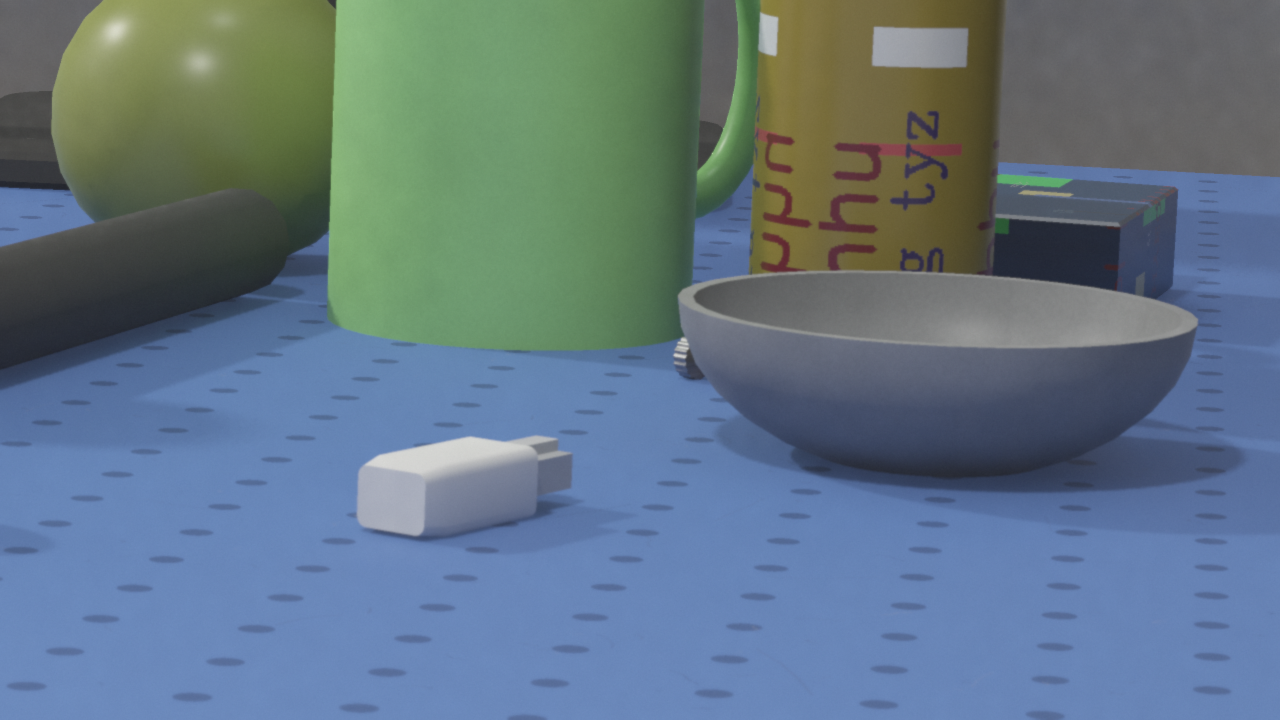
- Give an estimate of the distance between point <885, 65> and point <229, 2>.
A) 0.321 m B) 0.201 m
- B) 0.201 m
- Please report the distance between the lens and the plug at <460, 485>.
A) 0.570 m B) 0.871 m
- B) 0.871 m
- What's the depth to point <1059, 306>?
A) 1.546 m B) 1.009 m
- B) 1.009 m
- Report the depth value at the bowl at <935, 384>.
A) 1.914 m B) 8.245 m C) 3.973 m D) 0.922 m
- D) 0.922 m
